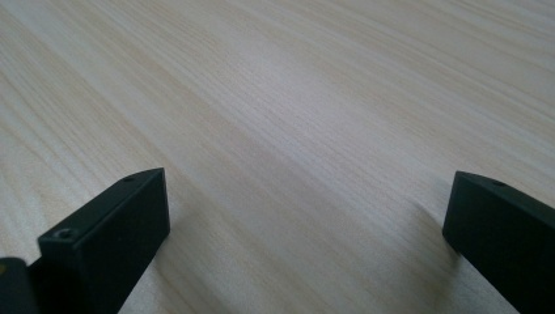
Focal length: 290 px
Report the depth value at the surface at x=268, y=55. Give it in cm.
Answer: 13.2
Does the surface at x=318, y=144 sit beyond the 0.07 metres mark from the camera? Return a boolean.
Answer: true
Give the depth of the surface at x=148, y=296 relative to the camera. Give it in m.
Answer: 0.087
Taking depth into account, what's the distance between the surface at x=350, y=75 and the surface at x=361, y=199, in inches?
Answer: 2.3
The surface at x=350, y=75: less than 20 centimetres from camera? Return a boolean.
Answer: true
